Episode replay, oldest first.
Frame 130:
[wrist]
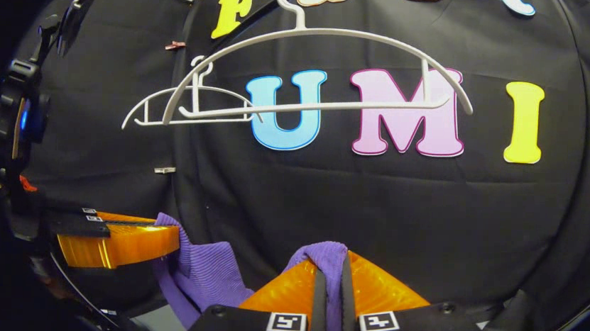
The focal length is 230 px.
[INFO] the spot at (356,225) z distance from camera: 72.5 centimeters
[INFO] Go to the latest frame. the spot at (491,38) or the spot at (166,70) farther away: the spot at (166,70)
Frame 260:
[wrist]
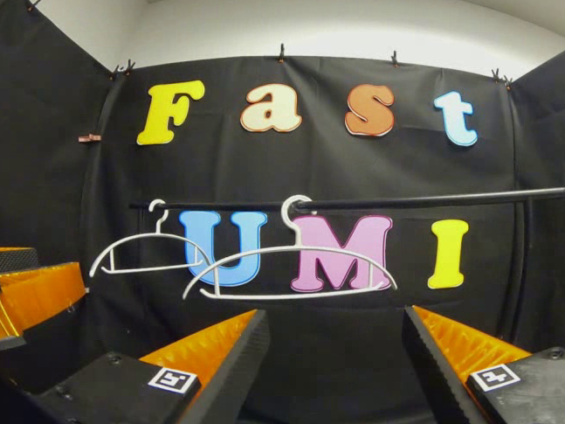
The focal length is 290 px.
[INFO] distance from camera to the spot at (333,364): 88.1 centimeters
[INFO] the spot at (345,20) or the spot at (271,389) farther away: the spot at (345,20)
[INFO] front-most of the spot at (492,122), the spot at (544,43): the spot at (492,122)
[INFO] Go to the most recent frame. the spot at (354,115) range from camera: 94.4 centimeters
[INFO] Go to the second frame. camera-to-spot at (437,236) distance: 88.1 centimeters
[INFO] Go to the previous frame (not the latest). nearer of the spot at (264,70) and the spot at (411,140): the spot at (411,140)
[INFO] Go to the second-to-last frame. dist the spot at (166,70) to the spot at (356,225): 121.5 centimeters
